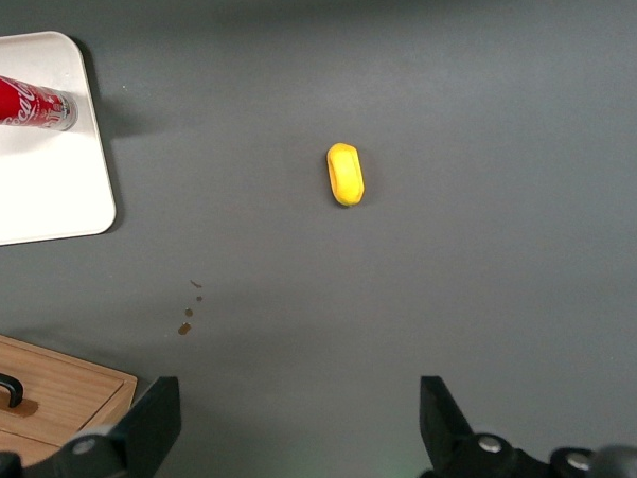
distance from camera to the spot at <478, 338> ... 622 mm
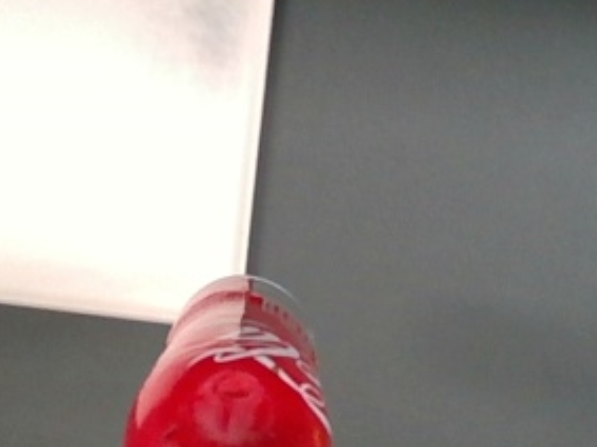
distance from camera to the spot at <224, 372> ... 190 mm
